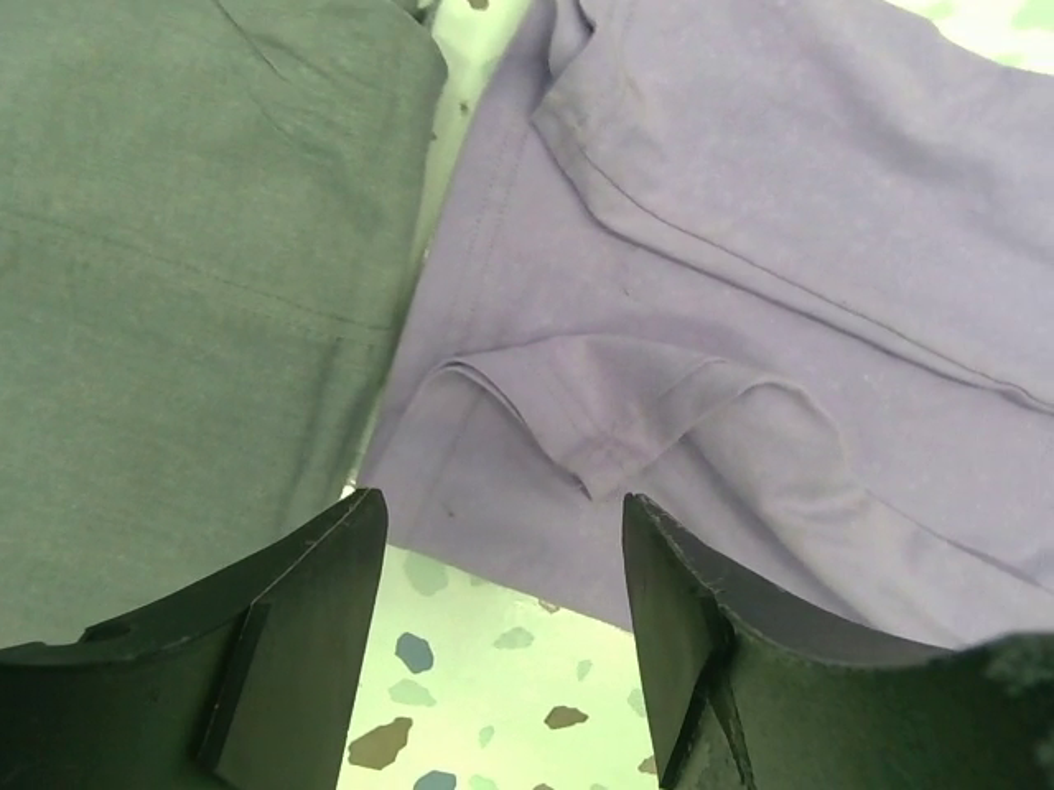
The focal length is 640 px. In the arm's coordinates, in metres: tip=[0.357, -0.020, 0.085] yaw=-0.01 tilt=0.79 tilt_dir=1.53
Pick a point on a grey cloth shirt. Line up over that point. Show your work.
Grey cloth shirt: pixel (736, 283)
Spot straight below the gripper: (505, 459)
Gap right in the picture ≈ 0.079 m
Gap up in the picture ≈ 0.061 m
Picture right, in the arm's axes = (cos(yaw), sin(yaw)) = (cos(-0.01), sin(-0.01)) = (1.000, -0.010)
Picture up, in the arm's axes = (-sin(yaw), cos(yaw)) = (0.010, 1.000)
Move = gap right * picture right + gap up * picture up = 0.079 * (1.000, -0.010) + 0.061 * (0.010, 1.000) = (0.080, 0.060) m
New position = tip + move = (0.357, -0.020) + (0.080, 0.060) = (0.437, 0.040) m
Length of the move = sqrt(0.080^2 + 0.060^2) = 0.100 m
Lined up already (within 0.02 m)? 0.100 >= 0.02, so no
